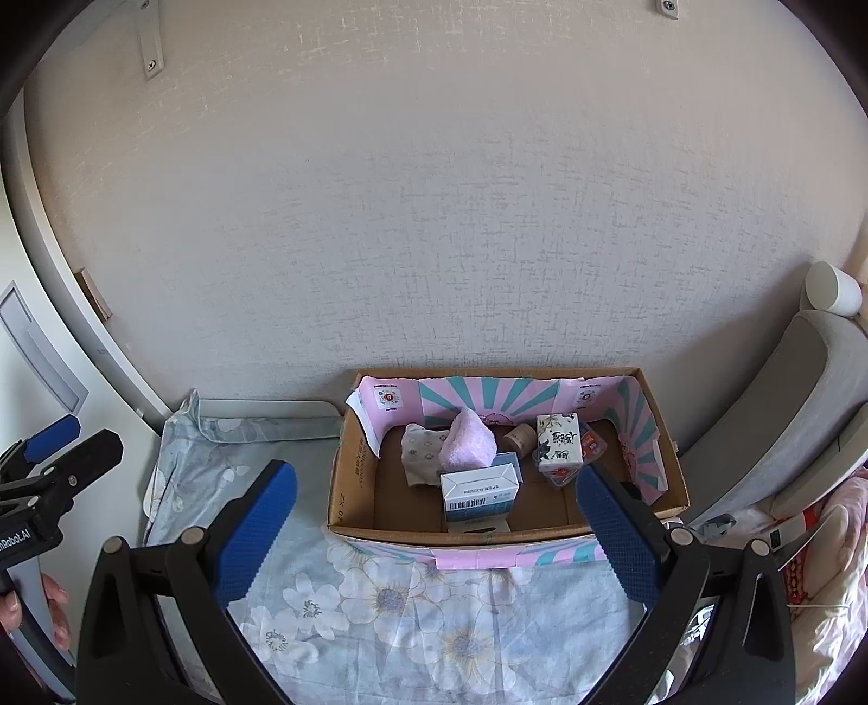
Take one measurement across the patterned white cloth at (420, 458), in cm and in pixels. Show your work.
True size: about 5.7 cm
Edges: (416, 485), (426, 429)
Apparent size = sqrt((426 - 416)^2 + (485 - 429)^2) = 57 px
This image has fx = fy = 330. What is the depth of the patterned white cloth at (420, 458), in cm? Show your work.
Depth = focal length * true size / apparent size = 330 * 5.7 / 57 = 33.0 cm
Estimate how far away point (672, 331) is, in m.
0.277
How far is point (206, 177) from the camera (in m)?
0.178
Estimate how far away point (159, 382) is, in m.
0.350
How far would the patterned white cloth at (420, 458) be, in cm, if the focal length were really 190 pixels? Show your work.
Depth = focal length * true size / apparent size = 190 * 5.7 / 57 = 19.0 cm
